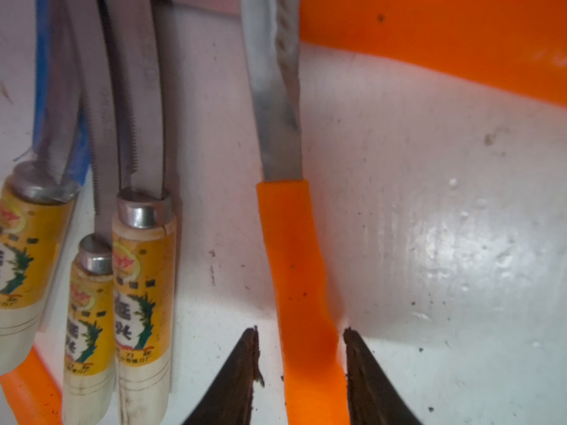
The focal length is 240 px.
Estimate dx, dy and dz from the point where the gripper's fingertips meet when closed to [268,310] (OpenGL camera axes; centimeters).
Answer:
(-1.2, 0.7, -1.4)

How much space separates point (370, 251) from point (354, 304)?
2.4 cm

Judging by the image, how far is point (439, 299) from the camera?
85mm

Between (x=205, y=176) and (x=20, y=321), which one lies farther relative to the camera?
(x=20, y=321)

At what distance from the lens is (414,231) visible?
79 mm

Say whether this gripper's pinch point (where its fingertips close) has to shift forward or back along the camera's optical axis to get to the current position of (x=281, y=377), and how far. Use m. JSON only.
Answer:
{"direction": "forward", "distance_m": 0.028}

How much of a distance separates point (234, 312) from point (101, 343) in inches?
2.69

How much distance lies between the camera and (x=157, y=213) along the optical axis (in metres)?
0.092

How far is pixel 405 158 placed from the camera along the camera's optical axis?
0.071 meters

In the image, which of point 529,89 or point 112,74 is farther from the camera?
point 112,74

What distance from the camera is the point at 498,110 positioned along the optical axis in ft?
0.198

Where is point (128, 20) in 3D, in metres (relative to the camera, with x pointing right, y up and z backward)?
(-0.048, 0.056, -0.076)

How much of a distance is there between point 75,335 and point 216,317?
66 millimetres

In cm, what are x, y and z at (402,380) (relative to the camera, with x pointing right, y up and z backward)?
(5.3, -7.0, -10.4)

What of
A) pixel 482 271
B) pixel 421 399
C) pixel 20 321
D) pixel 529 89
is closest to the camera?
pixel 529 89

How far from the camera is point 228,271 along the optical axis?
108 mm

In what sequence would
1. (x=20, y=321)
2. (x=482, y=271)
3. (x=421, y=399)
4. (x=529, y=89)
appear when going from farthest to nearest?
(x=20, y=321), (x=421, y=399), (x=482, y=271), (x=529, y=89)

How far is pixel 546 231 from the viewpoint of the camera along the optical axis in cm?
6.8

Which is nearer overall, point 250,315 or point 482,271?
point 482,271

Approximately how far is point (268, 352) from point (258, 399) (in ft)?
0.120

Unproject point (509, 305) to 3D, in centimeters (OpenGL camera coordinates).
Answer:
(7.9, -3.0, -7.9)

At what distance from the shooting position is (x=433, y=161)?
6.9 centimetres

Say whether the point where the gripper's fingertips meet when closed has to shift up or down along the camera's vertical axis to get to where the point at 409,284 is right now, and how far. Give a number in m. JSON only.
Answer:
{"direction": "up", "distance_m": 0.024}

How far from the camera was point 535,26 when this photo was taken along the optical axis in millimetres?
52

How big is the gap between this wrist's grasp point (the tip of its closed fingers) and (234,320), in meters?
0.037

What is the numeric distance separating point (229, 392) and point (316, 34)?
0.095 meters

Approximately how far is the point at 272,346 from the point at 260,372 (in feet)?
0.067
